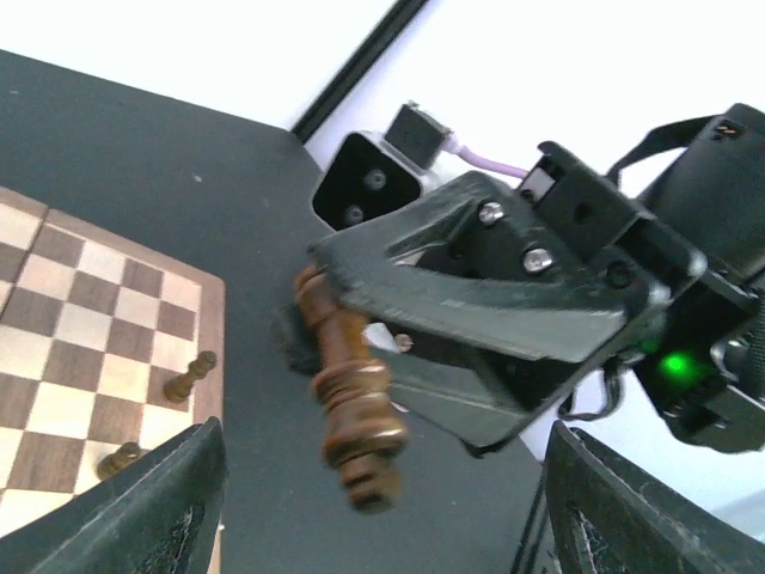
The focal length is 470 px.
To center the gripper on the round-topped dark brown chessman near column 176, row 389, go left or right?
Left
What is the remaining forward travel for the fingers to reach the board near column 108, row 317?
205 millimeters
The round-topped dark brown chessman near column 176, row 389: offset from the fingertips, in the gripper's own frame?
142 millimeters left, 123 millimeters down, 179 millimeters forward
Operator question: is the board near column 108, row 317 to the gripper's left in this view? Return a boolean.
True
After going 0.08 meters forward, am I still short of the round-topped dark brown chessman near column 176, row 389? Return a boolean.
True
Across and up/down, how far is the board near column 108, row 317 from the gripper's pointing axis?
194 millimeters left, 84 millimeters down
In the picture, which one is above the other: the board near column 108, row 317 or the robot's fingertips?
The board near column 108, row 317
